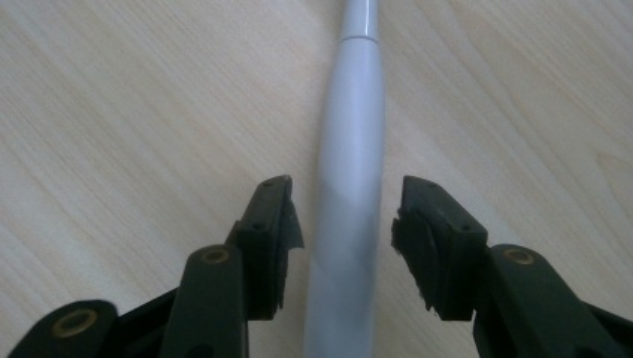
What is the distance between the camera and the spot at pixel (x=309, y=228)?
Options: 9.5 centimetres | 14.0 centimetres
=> 14.0 centimetres
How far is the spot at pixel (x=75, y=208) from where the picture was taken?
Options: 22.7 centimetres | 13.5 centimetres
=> 13.5 centimetres
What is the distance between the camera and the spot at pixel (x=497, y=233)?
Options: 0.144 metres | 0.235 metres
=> 0.144 metres
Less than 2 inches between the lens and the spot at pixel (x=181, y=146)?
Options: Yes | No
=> No
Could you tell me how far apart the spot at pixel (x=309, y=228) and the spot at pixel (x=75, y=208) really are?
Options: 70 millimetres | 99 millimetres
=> 99 millimetres
